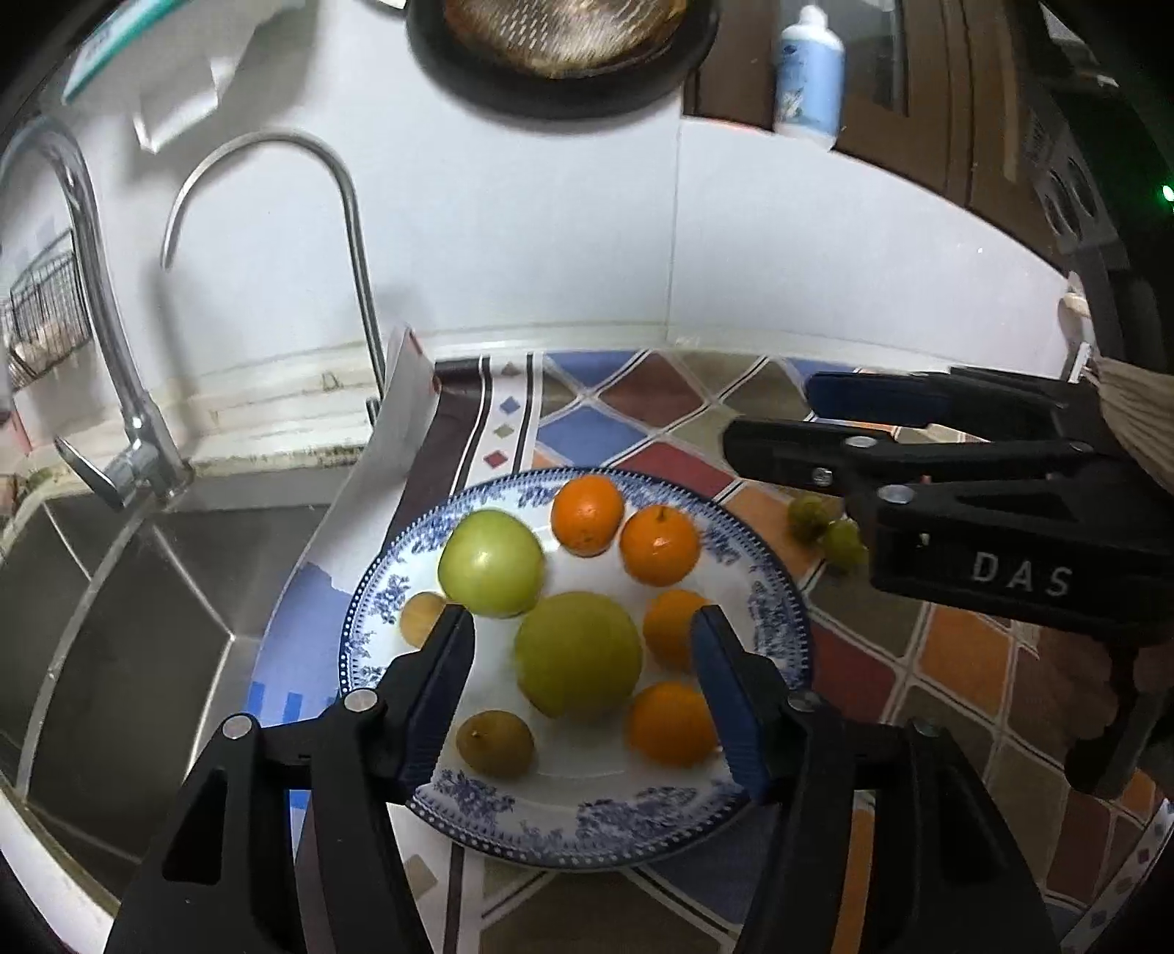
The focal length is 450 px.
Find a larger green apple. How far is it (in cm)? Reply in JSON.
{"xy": [579, 655], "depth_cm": 14.7}
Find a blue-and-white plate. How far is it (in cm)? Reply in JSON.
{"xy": [778, 608], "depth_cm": 20.0}
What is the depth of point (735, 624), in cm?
20.2
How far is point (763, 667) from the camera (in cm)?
8.5
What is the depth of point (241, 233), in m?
0.26
